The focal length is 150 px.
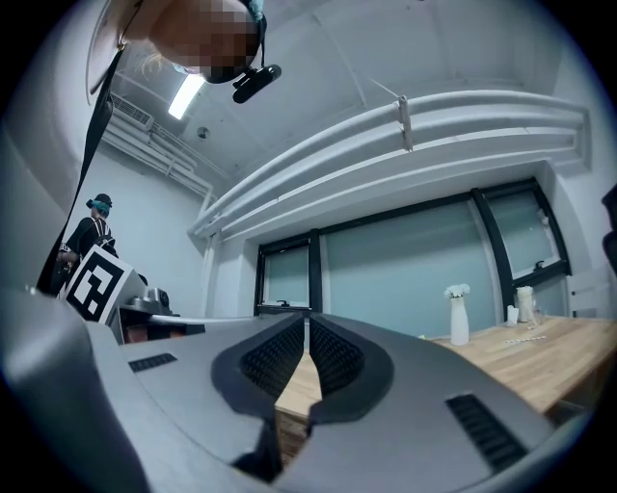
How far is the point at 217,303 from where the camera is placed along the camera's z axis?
5.714 ft

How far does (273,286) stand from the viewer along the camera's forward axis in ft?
5.728

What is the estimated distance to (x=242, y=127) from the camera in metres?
1.680

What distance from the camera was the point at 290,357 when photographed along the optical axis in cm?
8.6

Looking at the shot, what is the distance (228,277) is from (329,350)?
6.772 feet

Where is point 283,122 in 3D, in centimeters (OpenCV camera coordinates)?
(-36.5, -168.8, 166.6)

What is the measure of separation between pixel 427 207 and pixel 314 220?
1.068 m

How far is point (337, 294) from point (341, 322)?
1.326 meters

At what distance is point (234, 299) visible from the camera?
155.1 centimetres

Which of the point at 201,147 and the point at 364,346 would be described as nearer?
the point at 364,346

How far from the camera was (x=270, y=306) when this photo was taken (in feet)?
5.281

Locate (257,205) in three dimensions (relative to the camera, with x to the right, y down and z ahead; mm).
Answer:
(-542, -394, 1434)

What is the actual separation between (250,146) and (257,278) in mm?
2043

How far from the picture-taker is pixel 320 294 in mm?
1349

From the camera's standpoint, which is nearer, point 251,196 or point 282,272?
point 251,196

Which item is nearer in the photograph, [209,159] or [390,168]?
[390,168]

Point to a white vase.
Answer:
(460, 316)

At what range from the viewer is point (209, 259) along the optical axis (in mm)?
1873
